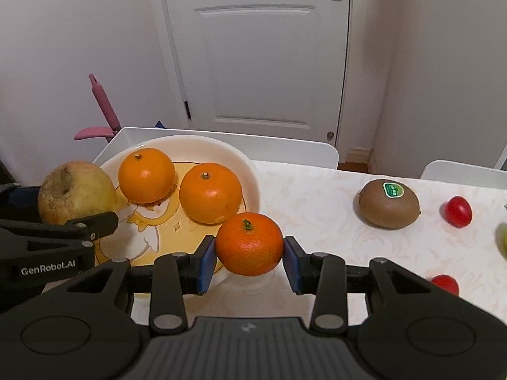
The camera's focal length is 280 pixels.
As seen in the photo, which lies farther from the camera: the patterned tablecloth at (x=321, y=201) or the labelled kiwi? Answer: patterned tablecloth
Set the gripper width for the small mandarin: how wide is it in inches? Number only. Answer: 1.3
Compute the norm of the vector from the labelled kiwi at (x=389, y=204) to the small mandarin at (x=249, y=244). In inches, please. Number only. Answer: 6.3
